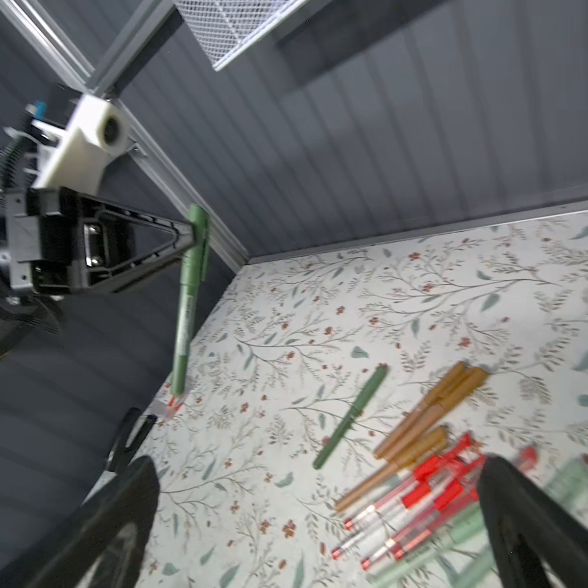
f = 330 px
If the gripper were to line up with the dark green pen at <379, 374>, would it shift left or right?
I'd say right.
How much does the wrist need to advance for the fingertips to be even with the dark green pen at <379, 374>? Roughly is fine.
Around 27 cm to go.
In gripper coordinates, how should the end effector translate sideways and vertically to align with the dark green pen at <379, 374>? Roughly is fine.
It's 7 cm right and 19 cm down in the gripper's frame.
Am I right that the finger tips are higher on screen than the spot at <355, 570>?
Yes.
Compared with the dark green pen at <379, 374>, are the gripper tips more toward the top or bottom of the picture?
The gripper tips are closer to the bottom edge than the dark green pen at <379, 374>.
